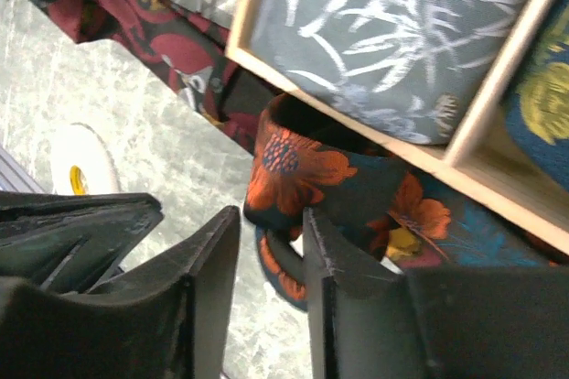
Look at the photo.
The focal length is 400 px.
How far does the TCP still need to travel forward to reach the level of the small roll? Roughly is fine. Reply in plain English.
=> Looks like 17 cm.
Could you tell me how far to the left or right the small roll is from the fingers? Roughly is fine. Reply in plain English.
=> About 20 cm left.
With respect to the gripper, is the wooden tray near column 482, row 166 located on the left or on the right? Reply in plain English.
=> Should be right.
